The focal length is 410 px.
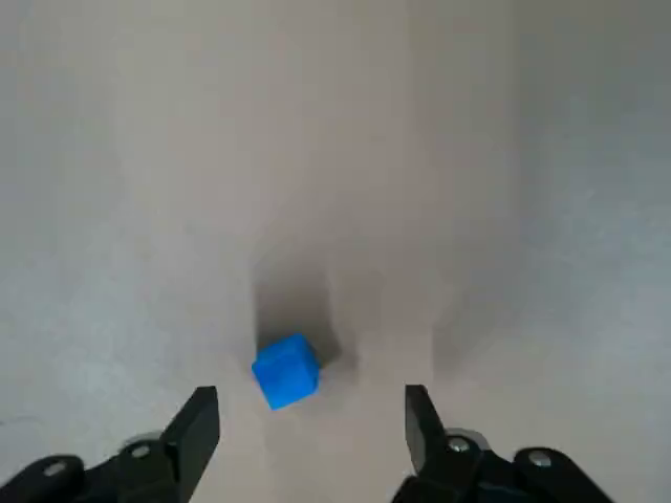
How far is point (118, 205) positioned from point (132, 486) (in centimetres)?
11.4

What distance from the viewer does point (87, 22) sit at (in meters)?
0.153

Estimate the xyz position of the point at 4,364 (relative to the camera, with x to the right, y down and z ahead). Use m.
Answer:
(-0.142, 0.047, 0.172)

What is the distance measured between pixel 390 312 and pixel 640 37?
144 mm

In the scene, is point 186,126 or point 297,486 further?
point 297,486

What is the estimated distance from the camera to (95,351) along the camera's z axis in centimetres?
17.2

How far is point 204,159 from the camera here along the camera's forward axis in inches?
6.35

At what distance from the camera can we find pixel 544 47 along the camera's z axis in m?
0.155

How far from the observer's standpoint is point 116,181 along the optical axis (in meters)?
0.162

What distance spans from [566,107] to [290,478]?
0.641 ft

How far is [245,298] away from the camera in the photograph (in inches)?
6.69

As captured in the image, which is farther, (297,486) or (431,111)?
(297,486)

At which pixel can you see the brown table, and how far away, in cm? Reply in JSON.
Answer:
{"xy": [502, 158], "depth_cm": 16.1}

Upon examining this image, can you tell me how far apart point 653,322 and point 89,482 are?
21.0 centimetres

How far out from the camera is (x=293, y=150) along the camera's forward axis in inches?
6.35

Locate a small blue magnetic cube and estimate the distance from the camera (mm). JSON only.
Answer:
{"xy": [285, 371], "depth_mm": 156}

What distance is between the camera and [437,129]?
0.160m

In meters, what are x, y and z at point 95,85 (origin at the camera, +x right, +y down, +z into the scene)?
(-0.094, -0.065, 0.157)
